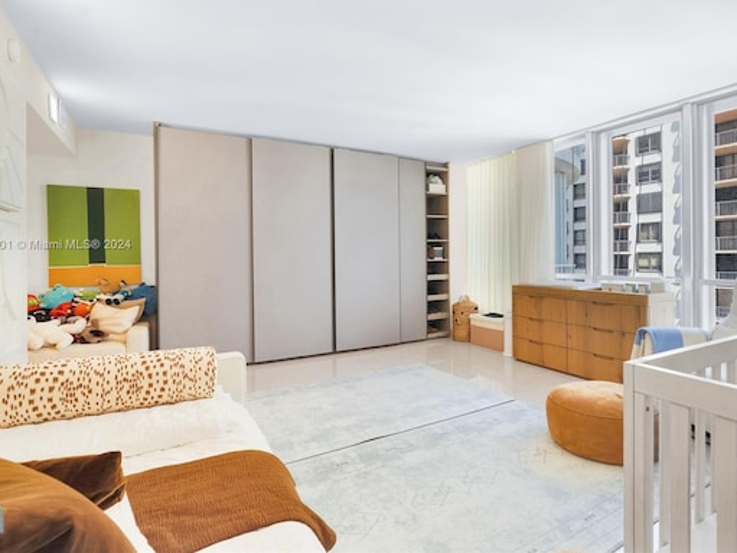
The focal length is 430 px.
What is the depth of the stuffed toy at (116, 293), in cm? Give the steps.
Edge pixels: (96, 295), (130, 295)
Physical size ≈ 32.1 cm
Size in the image = 130 − 96 = 34 px
Depth = focal length × physical size / size in the image = 430 × 32.1 / 34 = 406.0 cm
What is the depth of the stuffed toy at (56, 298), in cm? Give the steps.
Edge pixels: (39, 304), (73, 291)
Physical size ≈ 31.7 cm
Size in the image = √((73 − 39)² + (304 − 291)²) = 36 px
Depth = focal length × physical size / size in the image = 430 × 31.7 / 36 = 378.6 cm
